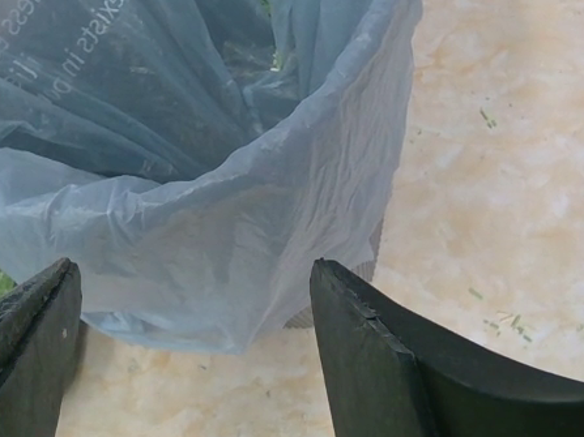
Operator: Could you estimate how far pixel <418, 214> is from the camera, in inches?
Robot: 17.4
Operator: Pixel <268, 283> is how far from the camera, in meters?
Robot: 0.196
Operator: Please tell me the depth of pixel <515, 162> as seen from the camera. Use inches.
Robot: 17.4
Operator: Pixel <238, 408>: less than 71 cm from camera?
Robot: yes
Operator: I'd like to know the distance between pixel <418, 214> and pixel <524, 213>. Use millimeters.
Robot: 72
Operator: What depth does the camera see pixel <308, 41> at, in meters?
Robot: 0.284
